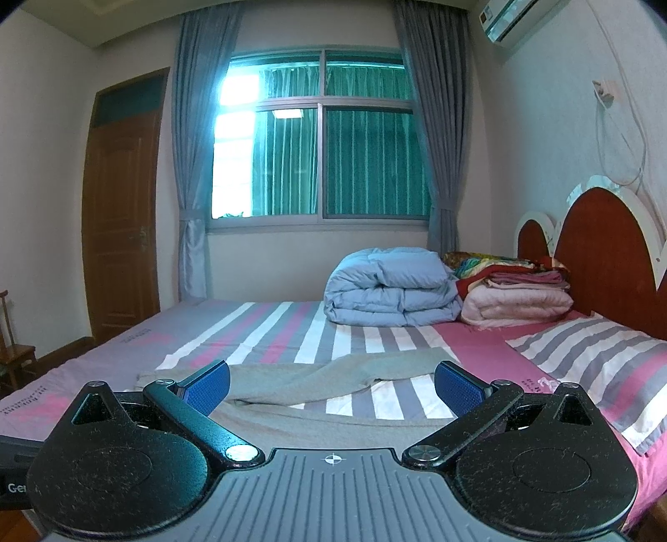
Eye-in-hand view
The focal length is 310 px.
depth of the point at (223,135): 192.5 centimetres
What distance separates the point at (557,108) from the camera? 100.6 centimetres
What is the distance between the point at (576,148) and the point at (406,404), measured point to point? 131.8 centimetres
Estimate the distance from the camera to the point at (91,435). 5.0 centimetres
